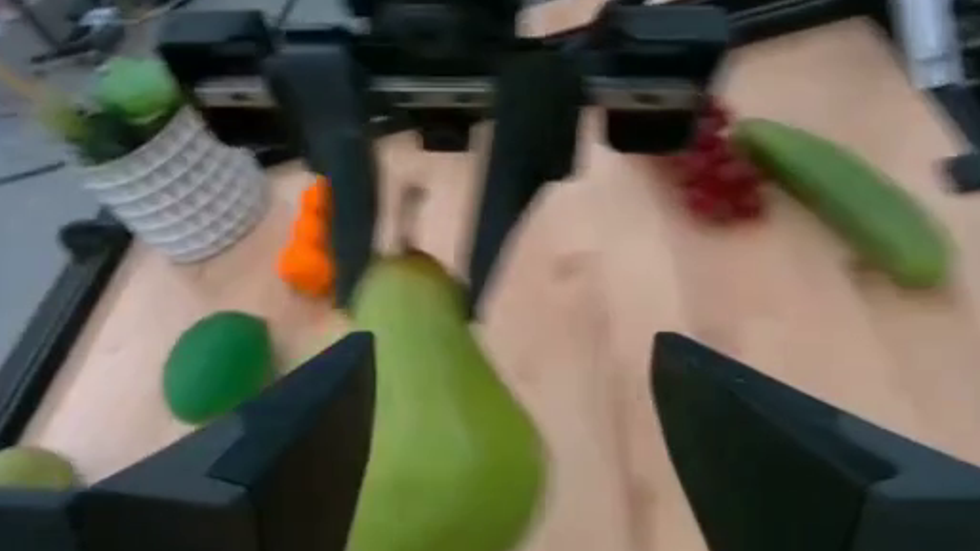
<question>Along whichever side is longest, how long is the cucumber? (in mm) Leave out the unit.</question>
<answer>149</answer>
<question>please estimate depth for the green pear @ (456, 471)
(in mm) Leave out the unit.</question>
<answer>140</answer>
